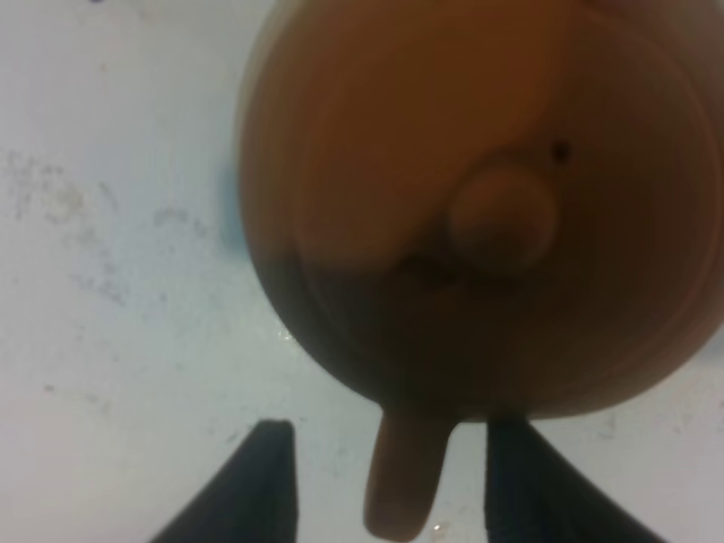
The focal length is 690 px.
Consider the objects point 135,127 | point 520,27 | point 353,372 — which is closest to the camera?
point 520,27

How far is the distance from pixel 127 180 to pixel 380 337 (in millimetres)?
93

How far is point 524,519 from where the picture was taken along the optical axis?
0.311 feet

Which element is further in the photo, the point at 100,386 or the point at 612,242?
the point at 100,386

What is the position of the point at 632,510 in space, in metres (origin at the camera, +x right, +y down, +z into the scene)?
(0.067, 0.060, 0.175)

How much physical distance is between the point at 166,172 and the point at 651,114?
4.42 inches

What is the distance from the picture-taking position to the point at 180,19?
6.13 inches

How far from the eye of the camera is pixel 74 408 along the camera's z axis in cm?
18.4

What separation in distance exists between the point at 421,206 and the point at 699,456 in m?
0.119

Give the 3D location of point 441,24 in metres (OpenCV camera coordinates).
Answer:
(0.010, -0.032, 0.089)

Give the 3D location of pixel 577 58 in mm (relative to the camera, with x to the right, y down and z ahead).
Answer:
(27, -28, 89)

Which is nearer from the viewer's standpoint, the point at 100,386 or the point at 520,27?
the point at 520,27

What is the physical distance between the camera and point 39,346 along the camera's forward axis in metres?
0.181

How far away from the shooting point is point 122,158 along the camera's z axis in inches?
6.50

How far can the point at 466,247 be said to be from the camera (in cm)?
9.3

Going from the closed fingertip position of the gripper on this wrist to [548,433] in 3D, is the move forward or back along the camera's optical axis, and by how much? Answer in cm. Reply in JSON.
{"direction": "forward", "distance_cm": 5.3}

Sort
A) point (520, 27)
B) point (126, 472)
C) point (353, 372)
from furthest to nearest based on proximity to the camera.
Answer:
1. point (126, 472)
2. point (353, 372)
3. point (520, 27)

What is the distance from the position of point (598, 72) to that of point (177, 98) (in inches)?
4.06

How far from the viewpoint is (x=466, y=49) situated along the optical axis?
8.9cm

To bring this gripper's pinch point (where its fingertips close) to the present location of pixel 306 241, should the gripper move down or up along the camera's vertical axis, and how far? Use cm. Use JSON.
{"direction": "up", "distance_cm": 3.5}

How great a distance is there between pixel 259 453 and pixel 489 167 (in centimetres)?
5.2

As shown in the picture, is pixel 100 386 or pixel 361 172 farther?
pixel 100 386

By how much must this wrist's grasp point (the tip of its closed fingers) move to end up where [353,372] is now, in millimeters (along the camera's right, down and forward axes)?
(-4, -14, -12)

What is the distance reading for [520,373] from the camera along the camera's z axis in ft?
0.332

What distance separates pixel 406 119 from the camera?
92mm

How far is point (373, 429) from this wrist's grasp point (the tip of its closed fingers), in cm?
5.9

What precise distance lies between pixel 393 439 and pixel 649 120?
2.46 inches
